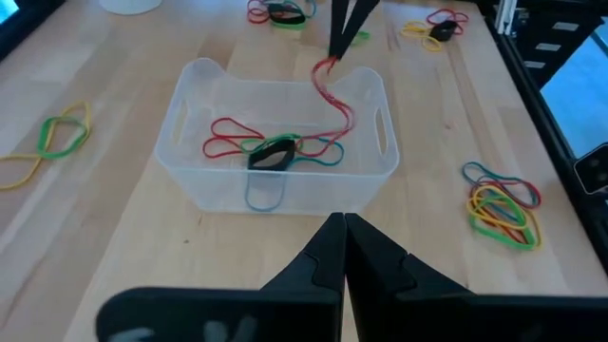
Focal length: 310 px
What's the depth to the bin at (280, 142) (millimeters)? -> Its depth is about 324 mm.
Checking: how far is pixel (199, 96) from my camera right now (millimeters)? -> Roughly 329 mm from the viewpoint.
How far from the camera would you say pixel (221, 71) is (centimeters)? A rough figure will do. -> 31 cm, roughly.
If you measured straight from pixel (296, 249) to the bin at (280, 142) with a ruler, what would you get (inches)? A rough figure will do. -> Approximately 4 in.
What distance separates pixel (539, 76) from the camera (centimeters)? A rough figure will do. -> The camera is 69 cm from pixel (539, 76).
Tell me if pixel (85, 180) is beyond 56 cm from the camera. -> no
